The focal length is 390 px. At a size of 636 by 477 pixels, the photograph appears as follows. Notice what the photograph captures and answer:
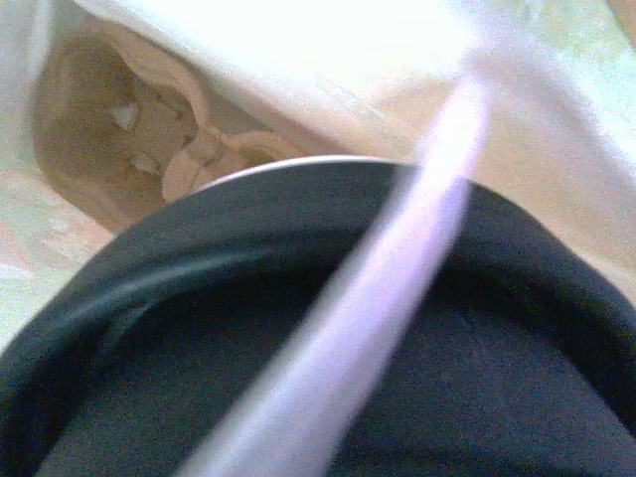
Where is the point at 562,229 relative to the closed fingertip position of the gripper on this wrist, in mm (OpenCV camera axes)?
(221, -46, 260)

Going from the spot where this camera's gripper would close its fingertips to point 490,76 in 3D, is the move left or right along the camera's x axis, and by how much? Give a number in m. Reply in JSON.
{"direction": "right", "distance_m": 0.131}

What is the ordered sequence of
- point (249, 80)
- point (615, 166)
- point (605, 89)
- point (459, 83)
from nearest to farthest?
1. point (249, 80)
2. point (459, 83)
3. point (605, 89)
4. point (615, 166)

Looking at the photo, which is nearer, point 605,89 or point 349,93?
point 349,93

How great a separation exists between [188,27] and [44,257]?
0.191 m

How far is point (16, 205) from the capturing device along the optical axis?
263 mm

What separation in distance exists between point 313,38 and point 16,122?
0.205 m

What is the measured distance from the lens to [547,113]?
318 millimetres

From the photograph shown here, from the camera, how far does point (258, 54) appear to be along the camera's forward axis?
265 mm

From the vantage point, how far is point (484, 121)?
0.309 metres

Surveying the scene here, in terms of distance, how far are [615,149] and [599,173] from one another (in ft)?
0.078

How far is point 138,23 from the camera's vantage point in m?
0.247

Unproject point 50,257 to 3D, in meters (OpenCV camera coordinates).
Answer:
(-0.196, 0.014, 0.277)

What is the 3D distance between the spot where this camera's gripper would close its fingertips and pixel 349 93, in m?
0.240

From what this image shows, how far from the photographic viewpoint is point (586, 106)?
1.059 feet

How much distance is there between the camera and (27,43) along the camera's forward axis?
0.784 feet

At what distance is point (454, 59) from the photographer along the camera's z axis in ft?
0.955

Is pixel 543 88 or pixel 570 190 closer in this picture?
pixel 543 88

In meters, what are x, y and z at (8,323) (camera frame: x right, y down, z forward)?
(-0.232, 0.063, 0.284)

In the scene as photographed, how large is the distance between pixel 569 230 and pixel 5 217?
1.499ft

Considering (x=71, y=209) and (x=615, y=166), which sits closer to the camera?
(x=71, y=209)

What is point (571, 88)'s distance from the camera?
0.315 m

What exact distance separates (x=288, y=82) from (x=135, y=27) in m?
0.104

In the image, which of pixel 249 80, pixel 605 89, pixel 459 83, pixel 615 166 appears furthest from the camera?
pixel 615 166

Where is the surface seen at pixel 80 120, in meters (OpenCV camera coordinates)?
(-0.163, -0.080, 0.260)

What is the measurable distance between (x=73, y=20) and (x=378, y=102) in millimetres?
207
